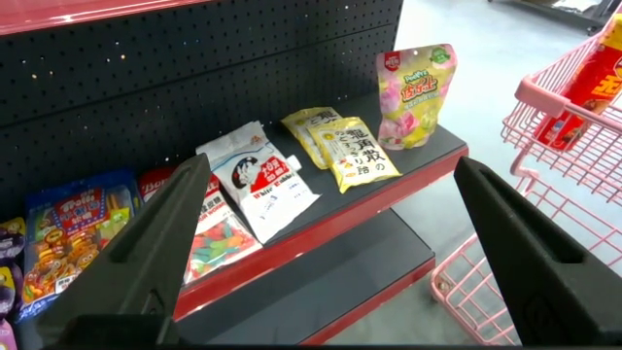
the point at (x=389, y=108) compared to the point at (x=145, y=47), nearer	The point at (x=145, y=47)
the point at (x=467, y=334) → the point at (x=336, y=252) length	44.1 cm
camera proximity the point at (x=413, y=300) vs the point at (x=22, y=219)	The point at (x=22, y=219)
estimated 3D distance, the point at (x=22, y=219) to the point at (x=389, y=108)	68.3 cm
